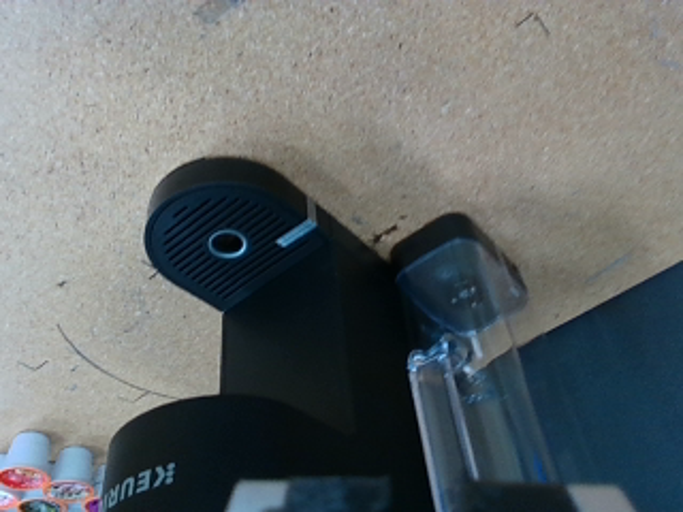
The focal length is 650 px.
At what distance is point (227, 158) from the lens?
461 millimetres

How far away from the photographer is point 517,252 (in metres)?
0.57

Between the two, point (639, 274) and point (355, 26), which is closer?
point (355, 26)

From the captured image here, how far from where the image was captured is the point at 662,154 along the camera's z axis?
19.96 inches

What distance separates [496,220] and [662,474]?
245 millimetres

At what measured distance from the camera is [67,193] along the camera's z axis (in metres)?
0.47

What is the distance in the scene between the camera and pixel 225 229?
47.3 cm

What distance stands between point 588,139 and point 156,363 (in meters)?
0.43

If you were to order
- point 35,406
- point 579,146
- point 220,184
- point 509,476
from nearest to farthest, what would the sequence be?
point 509,476
point 220,184
point 579,146
point 35,406

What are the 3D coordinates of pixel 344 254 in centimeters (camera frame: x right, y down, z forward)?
(-0.6, 0.0, 49.3)

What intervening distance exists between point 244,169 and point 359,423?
0.19 m

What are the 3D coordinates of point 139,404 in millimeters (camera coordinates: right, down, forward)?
(-216, 152, 668)

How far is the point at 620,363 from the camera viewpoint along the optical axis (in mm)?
598

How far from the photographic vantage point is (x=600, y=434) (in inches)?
22.94

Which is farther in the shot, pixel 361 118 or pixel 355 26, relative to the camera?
pixel 361 118

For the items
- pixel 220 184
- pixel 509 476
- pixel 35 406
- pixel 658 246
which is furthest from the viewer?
pixel 35 406

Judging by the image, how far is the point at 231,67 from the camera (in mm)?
415

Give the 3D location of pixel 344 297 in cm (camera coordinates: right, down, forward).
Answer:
(-0.6, 3.0, 45.7)

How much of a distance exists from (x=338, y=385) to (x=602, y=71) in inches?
10.85

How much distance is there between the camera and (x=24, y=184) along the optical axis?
0.46m

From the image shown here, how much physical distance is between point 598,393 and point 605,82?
11.45 inches

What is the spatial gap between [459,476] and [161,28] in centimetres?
30.9

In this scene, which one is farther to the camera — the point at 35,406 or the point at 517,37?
the point at 35,406
